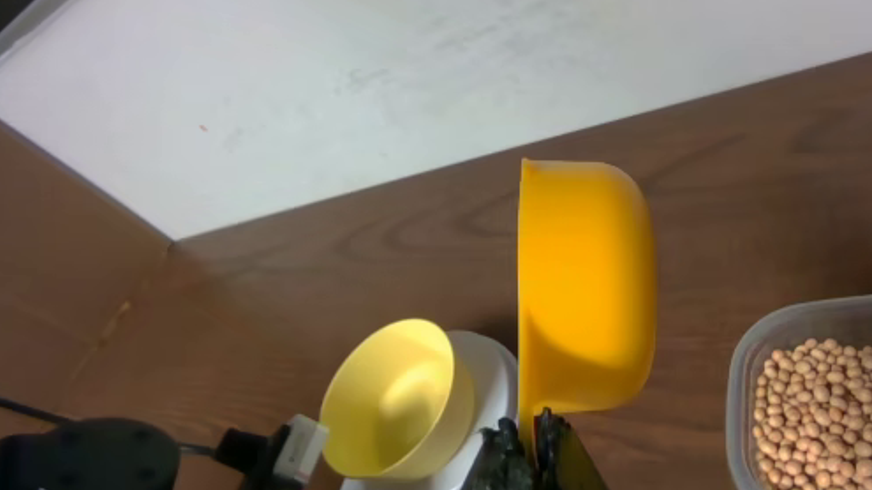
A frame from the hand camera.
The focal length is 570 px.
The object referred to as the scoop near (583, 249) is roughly 4.7 cm long.
